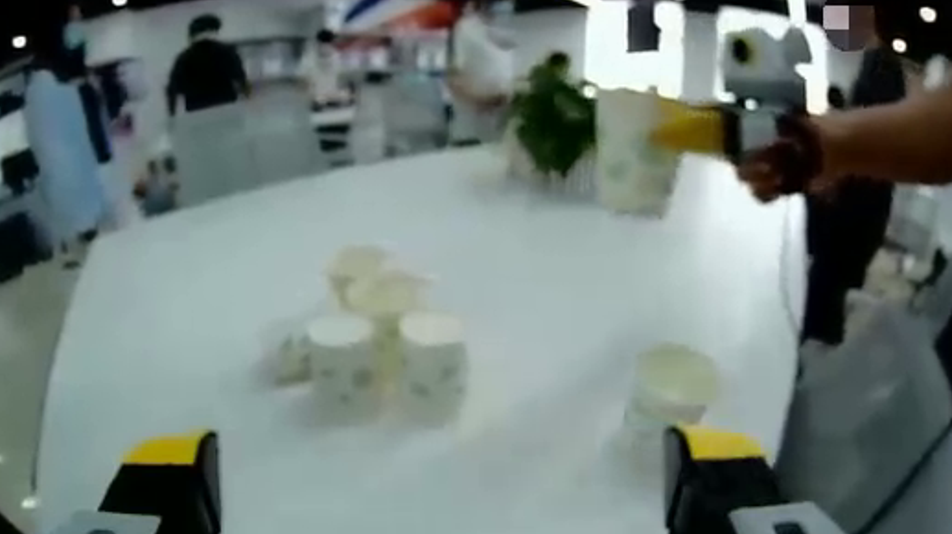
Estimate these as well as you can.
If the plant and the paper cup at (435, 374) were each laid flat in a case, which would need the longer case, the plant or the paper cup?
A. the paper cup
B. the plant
B
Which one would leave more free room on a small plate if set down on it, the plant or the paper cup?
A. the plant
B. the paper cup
B
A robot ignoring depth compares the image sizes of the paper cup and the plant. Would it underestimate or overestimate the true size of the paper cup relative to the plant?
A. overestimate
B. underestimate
A
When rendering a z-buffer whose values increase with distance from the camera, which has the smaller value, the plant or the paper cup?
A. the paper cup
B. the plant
A
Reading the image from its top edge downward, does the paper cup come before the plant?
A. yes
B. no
B
